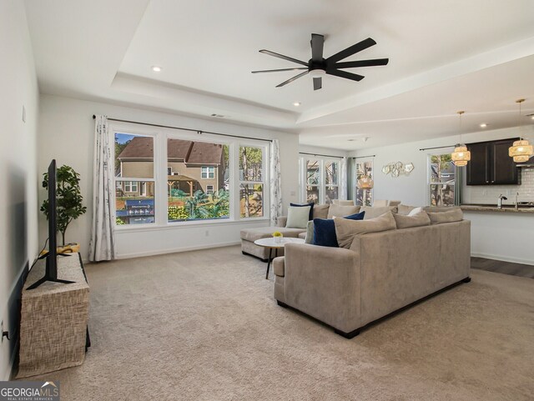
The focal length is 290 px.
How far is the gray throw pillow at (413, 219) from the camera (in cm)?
303.7
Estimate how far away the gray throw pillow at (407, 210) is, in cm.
450.4
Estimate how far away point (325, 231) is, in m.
2.609
